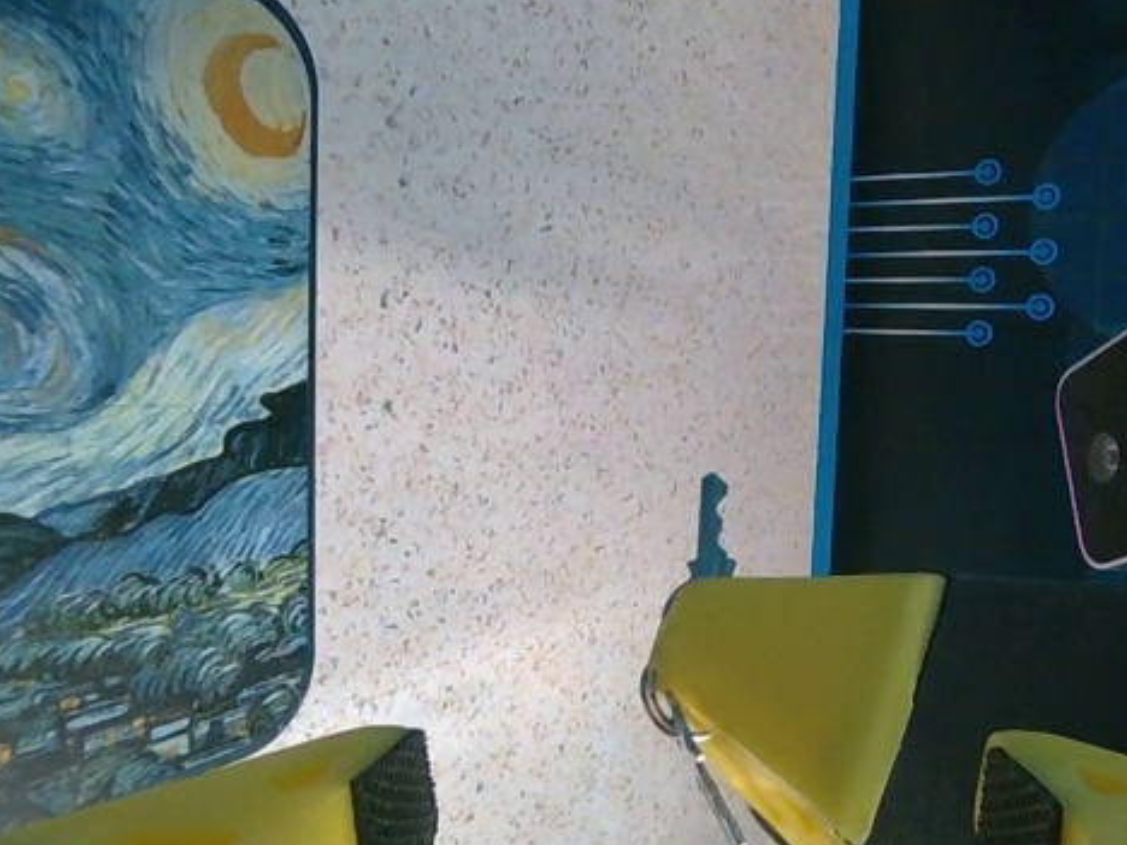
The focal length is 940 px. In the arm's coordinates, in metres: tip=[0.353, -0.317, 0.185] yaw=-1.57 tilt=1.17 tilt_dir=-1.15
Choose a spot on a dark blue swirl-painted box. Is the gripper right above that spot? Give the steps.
Dark blue swirl-painted box: pixel (85, 362)
Spot straight below the gripper: (98, 643)
Error right in the picture: about 0.000 m
Error up in the picture: about 0.040 m
Picture right, in the arm's axes = (cos(yaw), sin(yaw)) = (cos(-1.57), sin(-1.57)) = (0.001, -1.000)
Picture up, in the arm's axes = (-sin(yaw), cos(yaw)) = (1.000, 0.001)
Move = error right * picture right + error up * picture up = 0.000 * (0.001, -1.000) + 0.040 * (1.000, 0.001) = (0.040, 0.000) m
Target = tip + move = (0.353, -0.317) + (0.040, 0.000) = (0.393, -0.317) m
Distance to move = sqrt(0.040^2 + 0.000^2) = 0.040 m
Lined up (within 0.02 m)? 0.040 >= 0.02, so no
